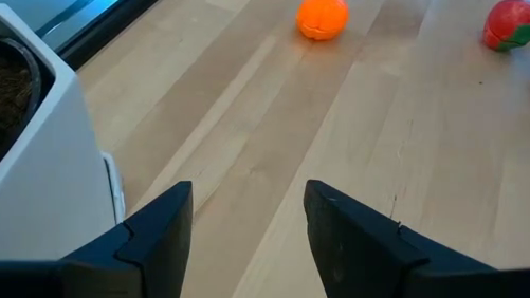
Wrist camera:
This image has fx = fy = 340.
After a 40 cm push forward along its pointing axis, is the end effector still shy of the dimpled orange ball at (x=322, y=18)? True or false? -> false
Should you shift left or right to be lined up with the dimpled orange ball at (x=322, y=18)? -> right
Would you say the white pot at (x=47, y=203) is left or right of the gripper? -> left
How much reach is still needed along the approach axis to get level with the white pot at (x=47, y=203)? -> 1.2 in
